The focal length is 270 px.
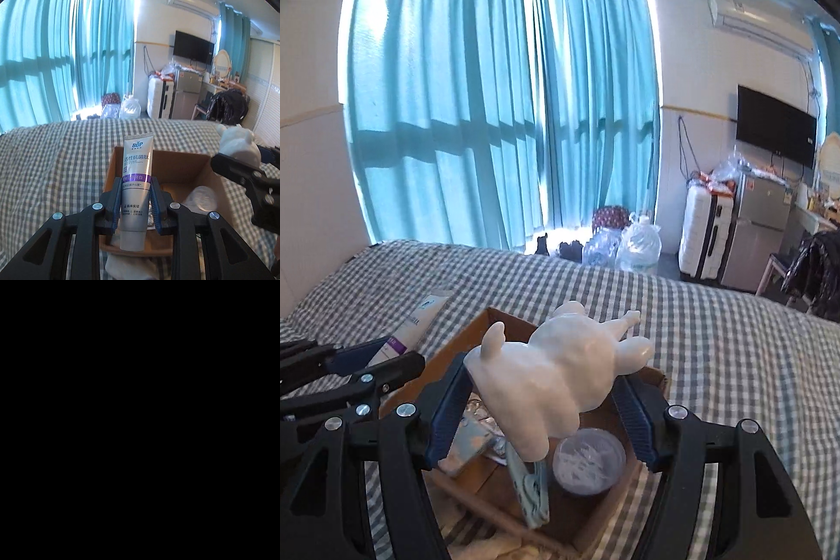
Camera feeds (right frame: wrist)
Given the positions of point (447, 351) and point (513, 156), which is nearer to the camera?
point (447, 351)

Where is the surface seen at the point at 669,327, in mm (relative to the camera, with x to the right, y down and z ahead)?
(175, 73, 391)

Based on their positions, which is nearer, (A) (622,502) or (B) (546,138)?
(A) (622,502)

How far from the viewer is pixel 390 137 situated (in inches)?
29.32

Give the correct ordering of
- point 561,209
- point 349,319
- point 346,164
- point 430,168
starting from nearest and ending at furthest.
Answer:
point 349,319 < point 346,164 < point 430,168 < point 561,209

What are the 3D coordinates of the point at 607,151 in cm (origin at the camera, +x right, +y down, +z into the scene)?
(39.8, -103.8, 194.3)

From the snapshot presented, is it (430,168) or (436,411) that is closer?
(436,411)

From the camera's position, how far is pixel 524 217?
6.194 ft

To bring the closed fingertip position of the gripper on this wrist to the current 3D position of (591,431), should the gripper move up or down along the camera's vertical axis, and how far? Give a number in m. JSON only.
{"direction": "down", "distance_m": 0.093}

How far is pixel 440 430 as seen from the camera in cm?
6.9

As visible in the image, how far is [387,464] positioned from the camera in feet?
0.146

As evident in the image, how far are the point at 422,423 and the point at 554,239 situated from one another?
7.143ft

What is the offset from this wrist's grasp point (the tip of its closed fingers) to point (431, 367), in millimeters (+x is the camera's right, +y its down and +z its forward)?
(-125, 49, 114)

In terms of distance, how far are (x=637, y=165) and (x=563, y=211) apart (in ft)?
2.486

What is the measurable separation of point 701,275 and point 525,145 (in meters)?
1.530

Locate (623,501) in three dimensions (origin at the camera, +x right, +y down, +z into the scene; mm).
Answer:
(74, 234, 204)

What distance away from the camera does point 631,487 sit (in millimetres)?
217

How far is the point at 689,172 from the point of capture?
67.11 inches

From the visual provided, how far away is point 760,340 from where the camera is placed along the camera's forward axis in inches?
13.36

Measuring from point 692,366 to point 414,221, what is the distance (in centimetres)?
109.9

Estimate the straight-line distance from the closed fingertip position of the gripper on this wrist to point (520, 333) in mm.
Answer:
179

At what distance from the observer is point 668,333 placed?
38.2 cm

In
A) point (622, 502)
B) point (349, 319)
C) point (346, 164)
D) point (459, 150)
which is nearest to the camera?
point (622, 502)

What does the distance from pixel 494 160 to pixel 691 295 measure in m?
1.326

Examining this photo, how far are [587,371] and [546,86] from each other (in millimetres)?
2235

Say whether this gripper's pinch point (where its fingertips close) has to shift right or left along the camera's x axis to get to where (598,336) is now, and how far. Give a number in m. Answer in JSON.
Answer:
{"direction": "right", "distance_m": 0.022}

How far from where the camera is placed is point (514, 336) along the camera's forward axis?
12.14 inches
